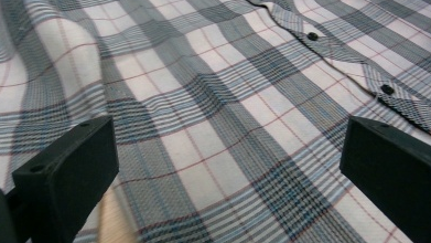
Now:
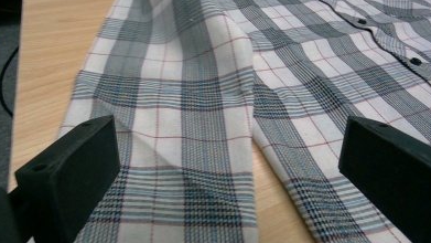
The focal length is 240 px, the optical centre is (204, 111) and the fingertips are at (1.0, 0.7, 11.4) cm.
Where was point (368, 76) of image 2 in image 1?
[262, 62]
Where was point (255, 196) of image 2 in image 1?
out of view
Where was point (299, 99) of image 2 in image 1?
[174, 109]
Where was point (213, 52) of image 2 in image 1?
[54, 68]
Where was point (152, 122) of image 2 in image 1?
out of view
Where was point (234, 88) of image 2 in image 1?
[85, 112]
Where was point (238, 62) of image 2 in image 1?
[81, 78]
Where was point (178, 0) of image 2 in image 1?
[4, 3]
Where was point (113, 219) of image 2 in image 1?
out of view
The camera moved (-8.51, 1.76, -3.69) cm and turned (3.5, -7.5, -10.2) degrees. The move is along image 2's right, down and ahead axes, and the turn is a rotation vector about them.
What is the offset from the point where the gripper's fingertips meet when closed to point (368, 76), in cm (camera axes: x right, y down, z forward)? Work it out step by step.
Match in image 1: (262, 62)
Lens distortion: small
With the camera's turn undone = (262, 62) rotated by (-3.5, 7.5, 10.2) degrees = (303, 89)
Shift in x = 303 - 368 = -65 px
Pixels from centre = 303 - 204 = 99 px
Depth = (focal length * move right - pixels from centre * move ahead) / shift = (240 * (-8.51) - 99 * (-3.69)) / (-65) = (-2042.4 - (-365.31)) / (-65) = -1677.09 / (-65) = 25.8 cm
Right of the camera ~ 17.9 cm
Down from the camera ~ -3.8 cm
Offset = (right, down, depth) - fingertips = (17.9, -3.8, 25.8) - (1.0, 0.7, 11.4) = (16.9, -4.5, 14.4) cm
Between the fingers? no
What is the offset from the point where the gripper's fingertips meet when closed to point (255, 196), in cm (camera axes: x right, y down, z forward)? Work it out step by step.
Match in image 1: out of view, so can't triangulate
Depth ~ 16.2 cm
Right of the camera = (x - centre x) * depth / focal length = (255 - 204) * 16.2 / 240 = 3.4 cm
Down from the camera = (y - centre y) * depth / focal length = (196 - 111) * 16.2 / 240 = 5.7 cm
Offset = (right, down, depth) - fingertips = (3.4, 5.7, 16.2) - (1.0, 0.7, 11.4) = (2.4, 5.0, 4.8) cm
Between the fingers? no
